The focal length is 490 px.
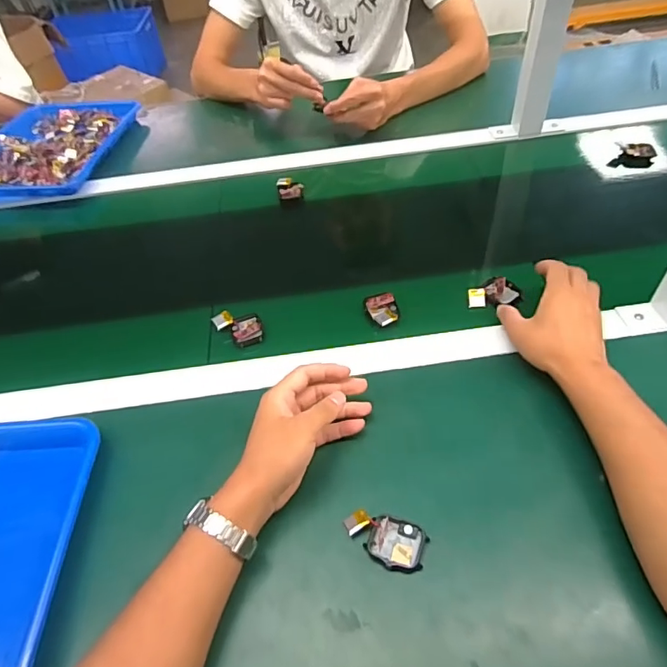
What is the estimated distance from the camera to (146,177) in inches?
32.04

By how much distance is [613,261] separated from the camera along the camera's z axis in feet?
2.628

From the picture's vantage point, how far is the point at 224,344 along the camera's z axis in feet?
1.863

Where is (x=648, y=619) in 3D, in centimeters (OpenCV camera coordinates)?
(22.8, 20.7, 35.5)

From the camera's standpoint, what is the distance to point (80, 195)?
794mm

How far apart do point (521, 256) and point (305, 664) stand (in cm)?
78.5

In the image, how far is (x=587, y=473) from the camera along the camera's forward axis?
0.422 metres

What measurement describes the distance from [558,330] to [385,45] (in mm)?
824

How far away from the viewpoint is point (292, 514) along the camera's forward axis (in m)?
0.420

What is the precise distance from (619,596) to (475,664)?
4.70 inches

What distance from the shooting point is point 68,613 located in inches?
14.78

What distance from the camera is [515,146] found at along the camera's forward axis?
86.1cm

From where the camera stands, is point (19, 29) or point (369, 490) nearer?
point (369, 490)

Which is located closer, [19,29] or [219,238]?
[219,238]

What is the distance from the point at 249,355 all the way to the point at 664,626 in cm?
43.3

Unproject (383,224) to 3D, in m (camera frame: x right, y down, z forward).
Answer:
(0.126, -0.273, 1.245)

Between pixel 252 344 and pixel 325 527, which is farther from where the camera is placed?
pixel 252 344

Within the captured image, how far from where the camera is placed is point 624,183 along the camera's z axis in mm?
755

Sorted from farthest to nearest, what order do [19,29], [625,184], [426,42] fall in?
[19,29] → [426,42] → [625,184]

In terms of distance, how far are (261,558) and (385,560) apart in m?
0.100

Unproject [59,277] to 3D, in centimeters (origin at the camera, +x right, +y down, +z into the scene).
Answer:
(-69.7, -14.3, 125.6)

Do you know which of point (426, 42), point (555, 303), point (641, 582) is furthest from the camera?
point (426, 42)

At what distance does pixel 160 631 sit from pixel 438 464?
0.255 metres
